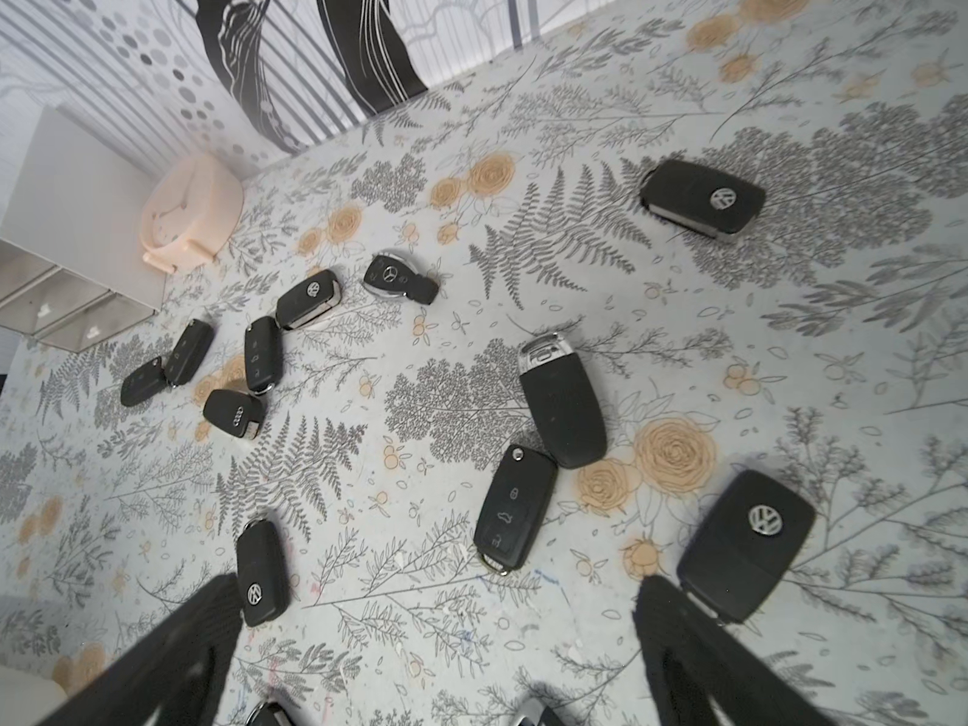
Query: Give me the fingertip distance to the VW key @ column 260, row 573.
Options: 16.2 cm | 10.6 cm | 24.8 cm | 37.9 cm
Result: 24.8 cm
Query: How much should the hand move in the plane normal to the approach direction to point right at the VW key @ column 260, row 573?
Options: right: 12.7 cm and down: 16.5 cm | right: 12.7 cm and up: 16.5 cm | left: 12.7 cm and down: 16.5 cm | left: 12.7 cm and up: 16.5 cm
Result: left: 12.7 cm and down: 16.5 cm
